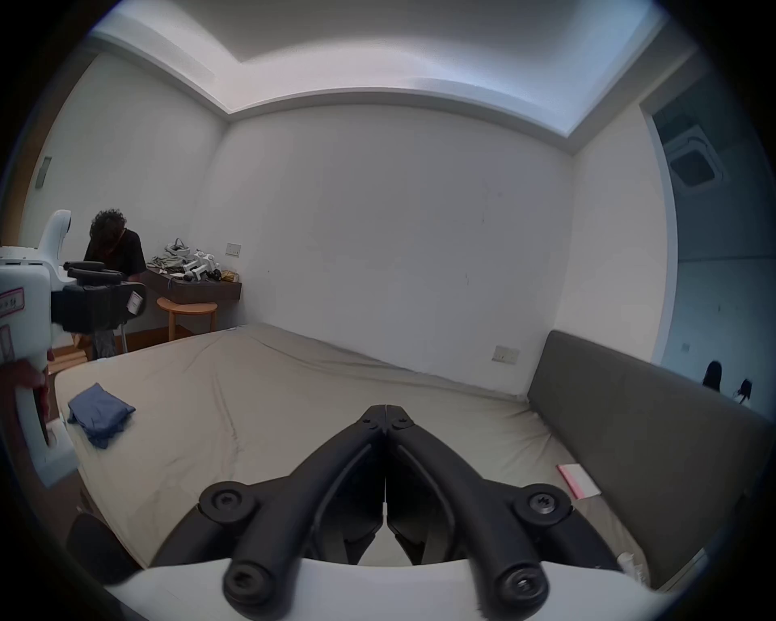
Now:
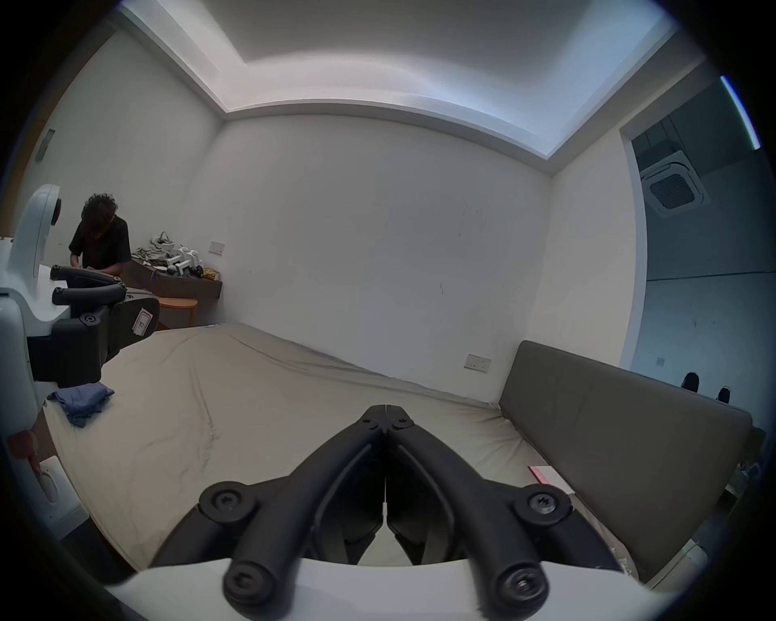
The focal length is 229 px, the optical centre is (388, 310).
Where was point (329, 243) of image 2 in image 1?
[347, 237]
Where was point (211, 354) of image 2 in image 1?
[233, 359]
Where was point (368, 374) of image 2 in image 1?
[394, 370]
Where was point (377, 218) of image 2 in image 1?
[395, 208]
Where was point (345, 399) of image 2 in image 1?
[371, 399]
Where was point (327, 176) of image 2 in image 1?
[340, 168]
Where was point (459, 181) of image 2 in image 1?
[478, 165]
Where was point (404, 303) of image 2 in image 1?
[428, 295]
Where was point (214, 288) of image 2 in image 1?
[233, 290]
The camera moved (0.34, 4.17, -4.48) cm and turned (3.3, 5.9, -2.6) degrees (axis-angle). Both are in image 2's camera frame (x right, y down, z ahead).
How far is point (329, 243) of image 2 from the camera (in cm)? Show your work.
In image 1: (347, 237)
Lens distortion: small
Corrected for the turn = (347, 237) rotated by (-3.3, -5.9, 2.6) degrees = (326, 247)
Disparity in y = 247 - 243 = 4 px, too small to triangulate
Depth: about 146.9 cm
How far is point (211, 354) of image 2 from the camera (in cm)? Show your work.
In image 1: (233, 359)
Lens distortion: too large to triangulate
Depth: about 87.9 cm
